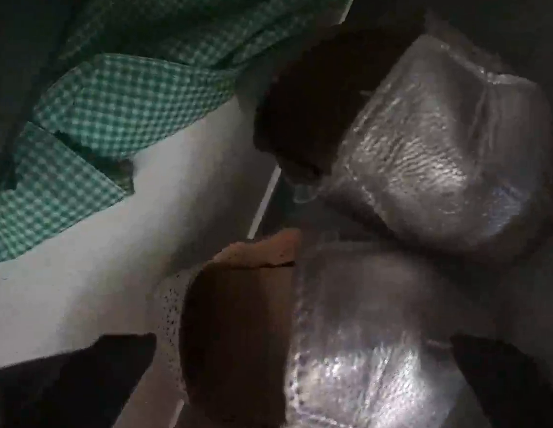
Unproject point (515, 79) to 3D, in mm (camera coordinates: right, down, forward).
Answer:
(66, -38, 125)

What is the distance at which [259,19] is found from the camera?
30.4 cm

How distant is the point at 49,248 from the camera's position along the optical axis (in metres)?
0.306

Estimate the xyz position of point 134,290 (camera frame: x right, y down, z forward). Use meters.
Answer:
(-0.100, 0.053, 0.331)

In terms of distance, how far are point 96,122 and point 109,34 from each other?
0.055 metres

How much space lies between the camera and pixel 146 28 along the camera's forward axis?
29.7 cm

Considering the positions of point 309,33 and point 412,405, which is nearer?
point 412,405

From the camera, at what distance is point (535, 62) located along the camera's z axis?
0.536 ft

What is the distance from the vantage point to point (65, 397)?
0.285 ft

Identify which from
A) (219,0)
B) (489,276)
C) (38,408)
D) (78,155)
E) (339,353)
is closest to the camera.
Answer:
(38,408)

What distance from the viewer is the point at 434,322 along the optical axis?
127 mm

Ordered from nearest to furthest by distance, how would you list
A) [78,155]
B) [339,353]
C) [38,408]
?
[38,408] → [339,353] → [78,155]

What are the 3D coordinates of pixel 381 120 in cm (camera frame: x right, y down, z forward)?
(2.7, -2.5, 12.2)

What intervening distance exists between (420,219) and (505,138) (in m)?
0.032

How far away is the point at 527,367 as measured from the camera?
8.5 cm

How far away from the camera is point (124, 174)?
1.002 ft

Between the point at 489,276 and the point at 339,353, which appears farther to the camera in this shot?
the point at 489,276

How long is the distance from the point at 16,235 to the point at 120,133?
0.087 metres

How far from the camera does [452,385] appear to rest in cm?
12.5

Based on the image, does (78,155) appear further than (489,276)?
Yes

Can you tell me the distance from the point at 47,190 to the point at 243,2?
17.4 centimetres

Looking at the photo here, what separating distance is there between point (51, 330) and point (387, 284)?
270 millimetres
